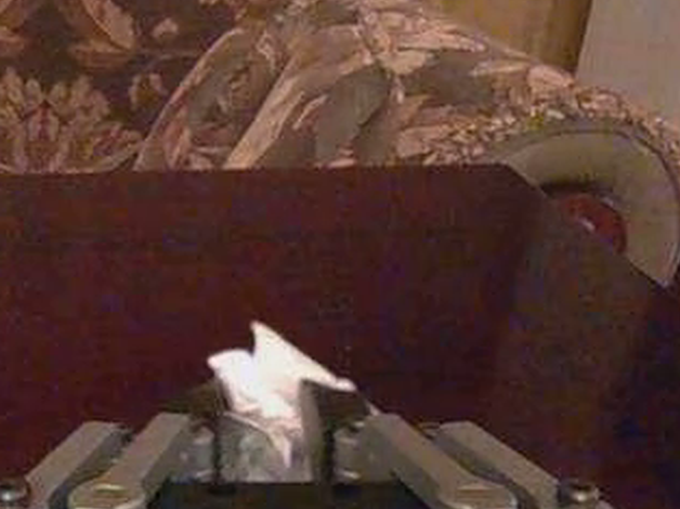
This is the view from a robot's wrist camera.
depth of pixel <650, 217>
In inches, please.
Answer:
Approximately 36.6 in.
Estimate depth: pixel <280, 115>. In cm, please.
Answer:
The camera is 84.9 cm from pixel <280, 115>.
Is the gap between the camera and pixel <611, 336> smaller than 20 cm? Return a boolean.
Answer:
false
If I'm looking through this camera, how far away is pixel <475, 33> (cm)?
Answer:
111.2 cm.
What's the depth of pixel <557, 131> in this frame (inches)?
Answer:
Estimated at 33.1 in.
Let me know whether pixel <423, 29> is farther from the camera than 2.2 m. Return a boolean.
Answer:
false
